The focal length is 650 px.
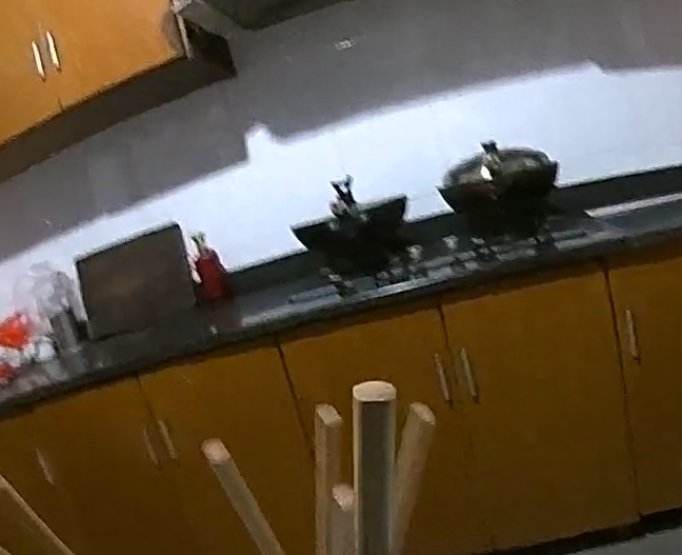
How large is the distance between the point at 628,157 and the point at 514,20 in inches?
21.07

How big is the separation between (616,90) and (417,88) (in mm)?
598

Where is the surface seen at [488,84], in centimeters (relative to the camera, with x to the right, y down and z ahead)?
(42.8, -59.2, 186.5)

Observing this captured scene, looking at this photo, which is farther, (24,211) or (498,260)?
(24,211)

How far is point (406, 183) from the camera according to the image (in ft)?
6.38

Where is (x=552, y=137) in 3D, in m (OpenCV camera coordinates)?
(0.616, -0.438, 1.850)

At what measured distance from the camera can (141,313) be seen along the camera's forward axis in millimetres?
2082

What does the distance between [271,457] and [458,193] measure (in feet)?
2.64

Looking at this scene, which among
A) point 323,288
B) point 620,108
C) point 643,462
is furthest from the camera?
point 620,108

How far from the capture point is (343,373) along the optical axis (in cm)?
147.0

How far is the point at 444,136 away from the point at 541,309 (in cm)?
73.7

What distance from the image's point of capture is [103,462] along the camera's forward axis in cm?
161.9

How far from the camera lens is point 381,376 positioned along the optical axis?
1.46 m

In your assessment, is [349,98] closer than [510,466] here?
No

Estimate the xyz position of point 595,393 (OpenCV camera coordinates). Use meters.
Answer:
(0.575, 0.246, 1.375)

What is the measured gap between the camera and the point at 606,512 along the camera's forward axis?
1417 millimetres

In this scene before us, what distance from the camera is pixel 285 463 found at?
1.53 meters

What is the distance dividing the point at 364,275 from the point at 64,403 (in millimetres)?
863

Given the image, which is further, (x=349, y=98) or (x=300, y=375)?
(x=349, y=98)

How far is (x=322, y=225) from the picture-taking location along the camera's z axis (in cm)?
162.0

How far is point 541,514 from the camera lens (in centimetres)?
144.6

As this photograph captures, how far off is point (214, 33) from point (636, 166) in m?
1.32

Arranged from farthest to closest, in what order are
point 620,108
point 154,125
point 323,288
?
point 154,125 → point 620,108 → point 323,288
